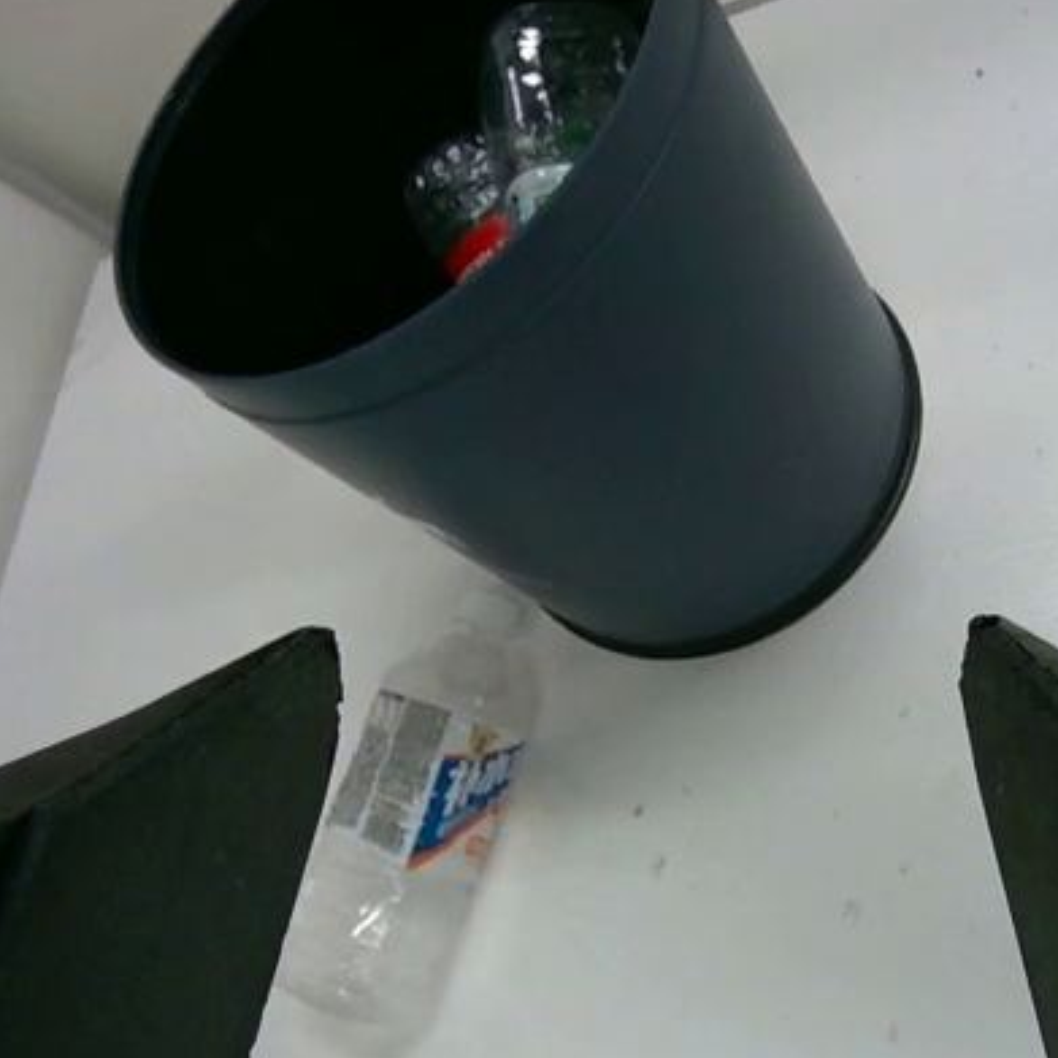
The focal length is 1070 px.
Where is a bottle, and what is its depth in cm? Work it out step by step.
Pixel: (407, 832)
Edge pixels: (344, 1019), (489, 591)
Span in pixels = √((489 - 344)² + (1019 - 591)²) = 452 px
Physical span ≈ 20.3 cm
Distance from the camera = focal length × physical span / span in pixels = 1070 × 20.3 / 452 = 48.1 cm
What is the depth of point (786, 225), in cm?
36.9
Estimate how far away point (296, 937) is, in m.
0.468
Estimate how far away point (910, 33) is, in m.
0.603
